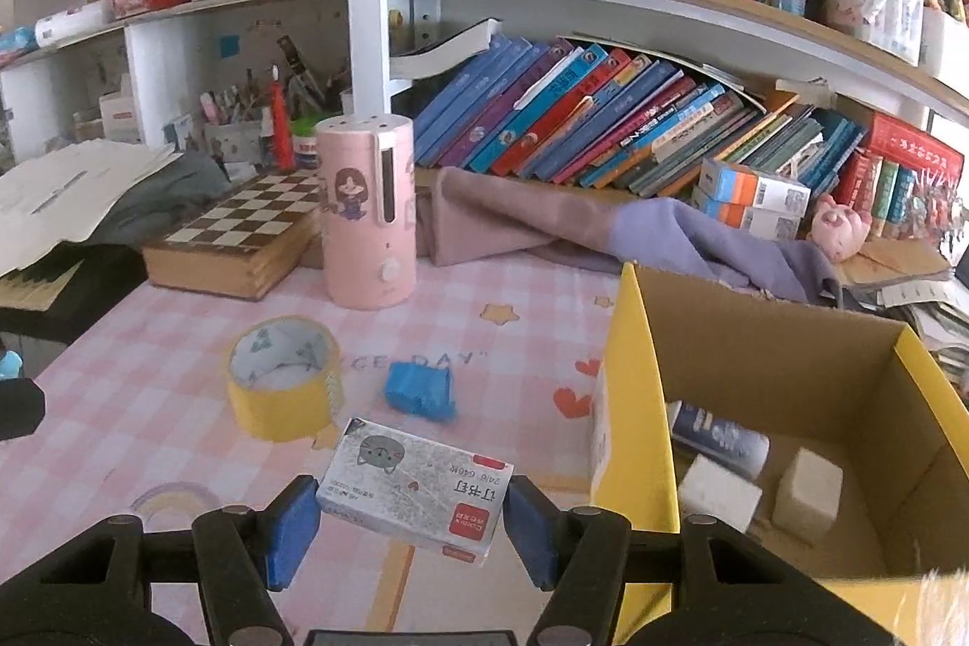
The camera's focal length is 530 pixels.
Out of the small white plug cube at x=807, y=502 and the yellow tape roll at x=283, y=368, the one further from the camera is the yellow tape roll.
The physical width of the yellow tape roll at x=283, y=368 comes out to 0.07 m.
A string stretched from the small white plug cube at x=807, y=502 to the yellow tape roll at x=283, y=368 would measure 0.39 m.
